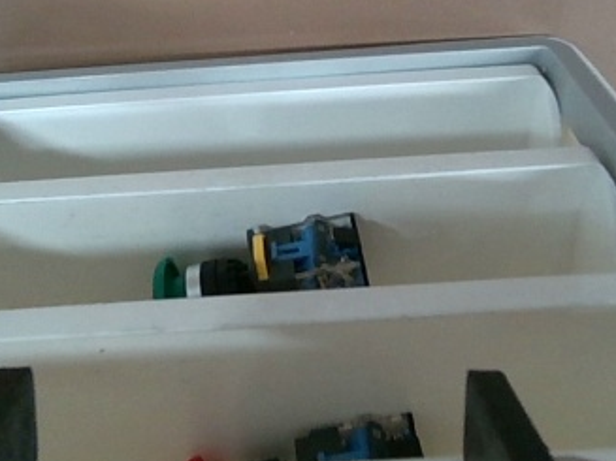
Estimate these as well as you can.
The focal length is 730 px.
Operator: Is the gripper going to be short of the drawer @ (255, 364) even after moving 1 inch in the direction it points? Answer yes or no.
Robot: Yes
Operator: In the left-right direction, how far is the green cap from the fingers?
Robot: Left 1.5 inches
